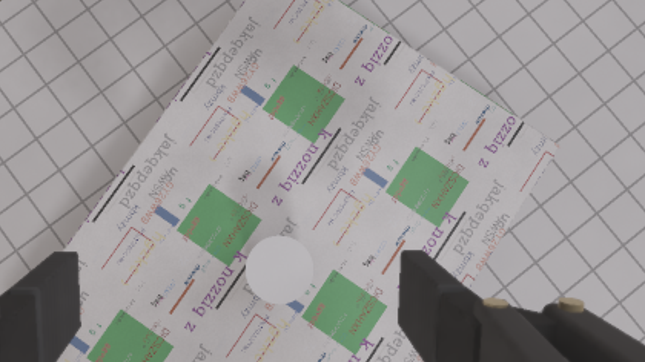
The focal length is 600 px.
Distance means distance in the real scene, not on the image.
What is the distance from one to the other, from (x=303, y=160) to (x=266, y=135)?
0.062ft

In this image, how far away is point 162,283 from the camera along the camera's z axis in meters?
0.244

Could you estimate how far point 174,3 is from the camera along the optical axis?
0.319 metres

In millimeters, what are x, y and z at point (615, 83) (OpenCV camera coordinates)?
(155, -52, 336)

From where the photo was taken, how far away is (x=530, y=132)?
0.876 feet

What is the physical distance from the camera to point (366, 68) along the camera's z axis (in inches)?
10.40

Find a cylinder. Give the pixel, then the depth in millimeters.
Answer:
(278, 270), 197 millimeters

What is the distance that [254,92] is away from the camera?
0.258 m

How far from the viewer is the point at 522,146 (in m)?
0.266

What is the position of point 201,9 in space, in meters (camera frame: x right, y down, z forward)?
(-0.065, -0.092, 0.320)

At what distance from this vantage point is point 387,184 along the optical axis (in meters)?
0.258

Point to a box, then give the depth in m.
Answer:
[249, 171], 0.253 m

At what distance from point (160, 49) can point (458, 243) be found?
0.596 ft

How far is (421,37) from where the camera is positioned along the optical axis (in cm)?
32.9
